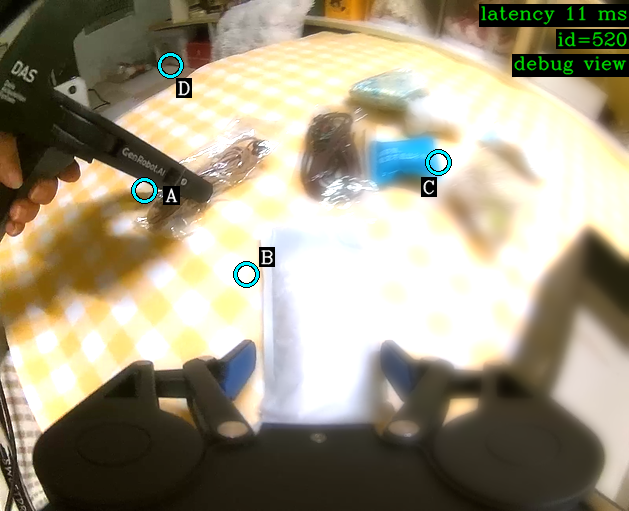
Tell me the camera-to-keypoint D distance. 1.123 metres
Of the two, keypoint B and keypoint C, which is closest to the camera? keypoint B
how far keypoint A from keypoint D 1.508 metres
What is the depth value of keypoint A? 0.241 metres
